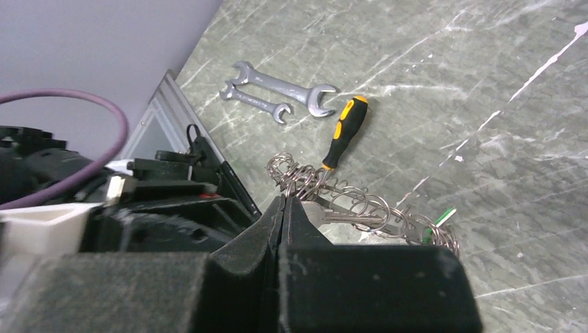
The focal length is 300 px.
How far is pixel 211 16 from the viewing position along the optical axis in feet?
1.984

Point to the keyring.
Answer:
(360, 208)

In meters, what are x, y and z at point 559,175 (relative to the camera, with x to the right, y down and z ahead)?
(0.248, 0.010, 0.283)

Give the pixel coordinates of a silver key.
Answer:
(340, 216)

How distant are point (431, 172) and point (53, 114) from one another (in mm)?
688

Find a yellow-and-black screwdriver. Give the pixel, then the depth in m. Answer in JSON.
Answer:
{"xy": [343, 128], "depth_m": 0.383}

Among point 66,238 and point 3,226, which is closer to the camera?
point 3,226

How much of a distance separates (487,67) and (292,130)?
259 mm

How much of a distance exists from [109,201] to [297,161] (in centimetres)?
30.7

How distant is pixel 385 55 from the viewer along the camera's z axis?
39.0 centimetres

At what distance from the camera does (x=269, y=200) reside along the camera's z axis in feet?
1.545

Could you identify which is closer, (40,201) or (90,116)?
(40,201)

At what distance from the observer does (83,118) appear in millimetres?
627

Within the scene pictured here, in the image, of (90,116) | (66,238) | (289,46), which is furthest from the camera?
(90,116)

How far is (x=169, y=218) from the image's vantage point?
0.165 m

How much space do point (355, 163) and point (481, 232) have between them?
16.3 centimetres

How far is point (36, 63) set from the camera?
503 millimetres

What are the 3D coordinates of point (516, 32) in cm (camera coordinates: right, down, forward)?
(22.9, -13.9, 31.3)

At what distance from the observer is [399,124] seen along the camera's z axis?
37.1 centimetres

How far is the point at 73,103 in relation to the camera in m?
0.592
